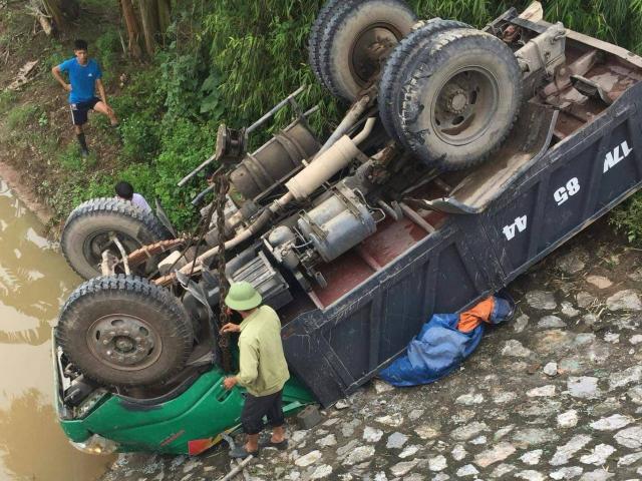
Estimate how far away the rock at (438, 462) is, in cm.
438.7
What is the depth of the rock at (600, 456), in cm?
393.6
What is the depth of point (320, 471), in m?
4.730
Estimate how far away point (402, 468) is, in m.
4.484
